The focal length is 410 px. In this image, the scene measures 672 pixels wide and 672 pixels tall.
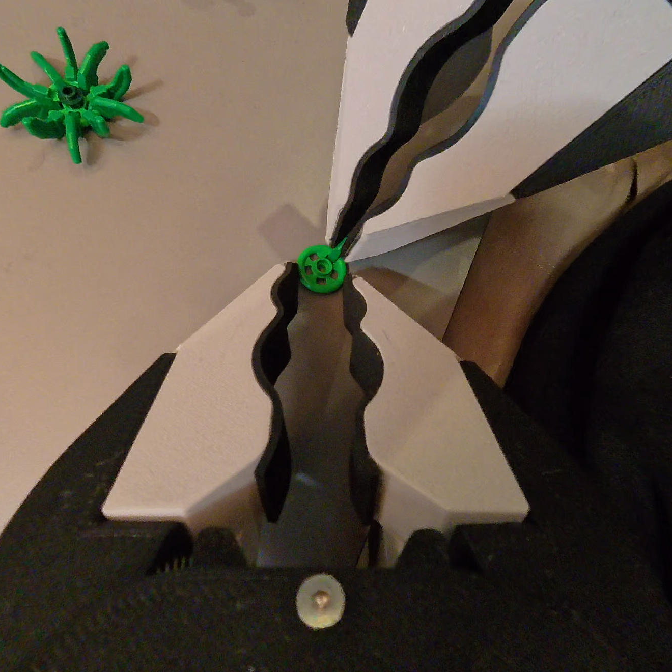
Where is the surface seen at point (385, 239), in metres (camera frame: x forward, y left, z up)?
(0.131, -0.016, 0.031)

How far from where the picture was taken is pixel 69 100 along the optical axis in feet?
0.446

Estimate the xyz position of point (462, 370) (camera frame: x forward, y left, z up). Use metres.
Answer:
(0.093, -0.028, -0.007)

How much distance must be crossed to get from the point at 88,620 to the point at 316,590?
1.06 inches

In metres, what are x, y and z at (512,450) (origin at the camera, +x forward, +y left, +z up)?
(0.076, -0.032, -0.020)

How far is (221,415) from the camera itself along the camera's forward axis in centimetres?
8.1

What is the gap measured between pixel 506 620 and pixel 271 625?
2.8 cm

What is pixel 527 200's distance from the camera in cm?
18.5

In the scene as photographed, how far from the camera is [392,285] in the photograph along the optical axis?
15.9cm

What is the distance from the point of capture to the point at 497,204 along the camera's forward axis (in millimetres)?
106

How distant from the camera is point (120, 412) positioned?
0.264 ft

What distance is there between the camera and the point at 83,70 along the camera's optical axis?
136mm

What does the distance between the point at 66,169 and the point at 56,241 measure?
27 mm

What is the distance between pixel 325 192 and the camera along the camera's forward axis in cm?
15.9

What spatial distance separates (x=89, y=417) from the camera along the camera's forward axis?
12.8cm
